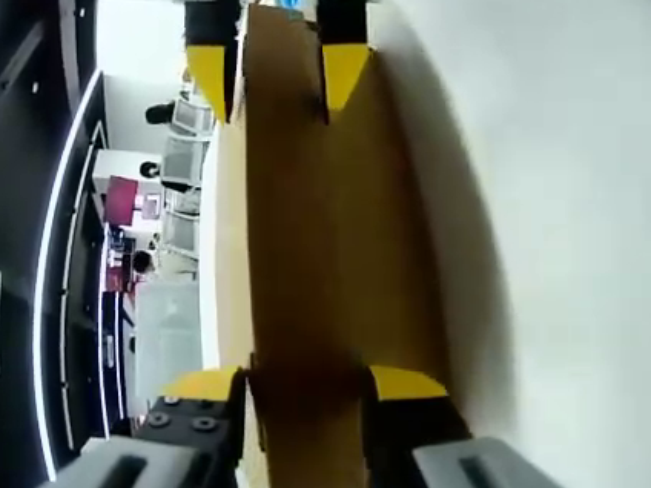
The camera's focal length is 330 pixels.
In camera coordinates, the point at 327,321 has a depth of 12.7 cm.
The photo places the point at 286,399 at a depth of 11.1 cm.
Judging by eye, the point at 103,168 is 461.4 cm from the camera.
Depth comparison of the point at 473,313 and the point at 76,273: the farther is the point at 76,273.
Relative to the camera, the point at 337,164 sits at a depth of 16.2 cm.
